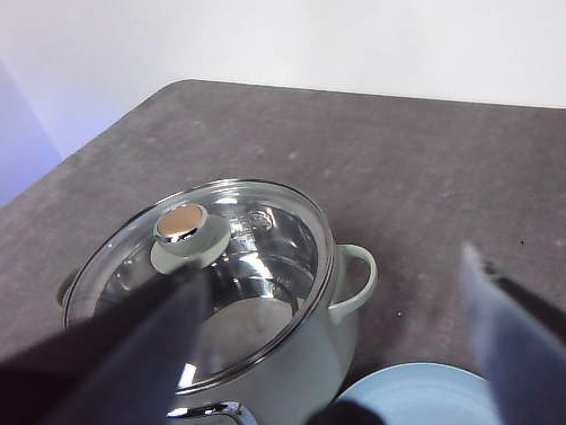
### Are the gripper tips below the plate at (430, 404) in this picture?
nope

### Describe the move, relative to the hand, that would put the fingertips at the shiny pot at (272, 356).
4.7 cm to the left, 19.1 cm down, 18.6 cm forward

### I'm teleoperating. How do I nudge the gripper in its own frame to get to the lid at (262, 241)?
7.9 cm to the left, 19.3 cm down, 36.2 cm forward

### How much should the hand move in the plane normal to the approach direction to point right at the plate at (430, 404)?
8.3 cm to the right, 28.2 cm down

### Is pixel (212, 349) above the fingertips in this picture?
nope

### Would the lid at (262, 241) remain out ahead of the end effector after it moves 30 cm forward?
yep

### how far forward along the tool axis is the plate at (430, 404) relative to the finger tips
23.0 cm

